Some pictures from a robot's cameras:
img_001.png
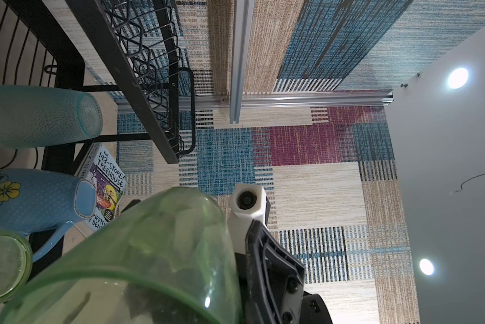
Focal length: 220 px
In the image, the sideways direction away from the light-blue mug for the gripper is right.
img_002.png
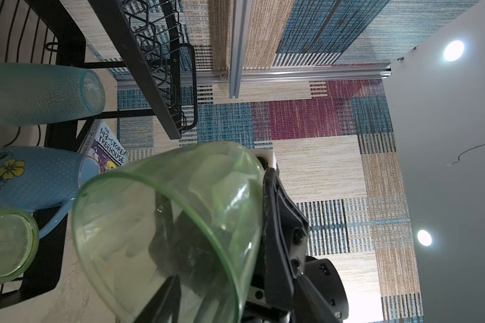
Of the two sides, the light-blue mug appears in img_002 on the left.
